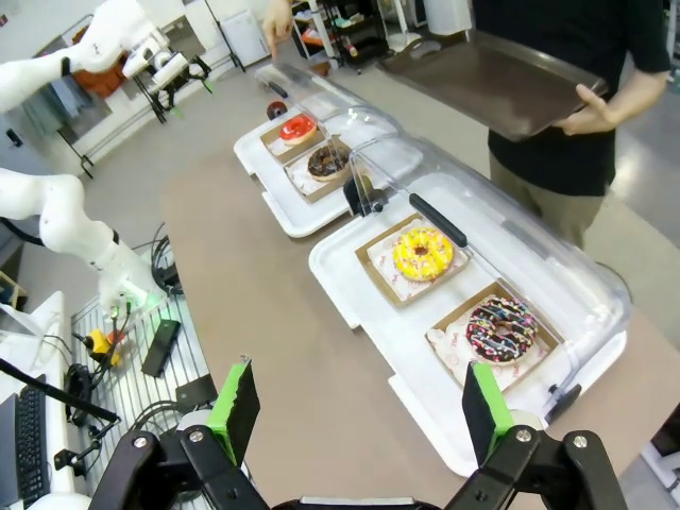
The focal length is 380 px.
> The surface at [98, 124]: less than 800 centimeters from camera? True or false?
True.
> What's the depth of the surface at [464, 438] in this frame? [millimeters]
431 millimeters.
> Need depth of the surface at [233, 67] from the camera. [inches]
149.3 inches.
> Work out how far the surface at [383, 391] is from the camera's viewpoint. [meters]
0.511 meters.
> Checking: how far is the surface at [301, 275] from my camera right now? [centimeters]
67.4 centimeters.
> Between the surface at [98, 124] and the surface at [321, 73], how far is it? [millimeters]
2450 millimeters.
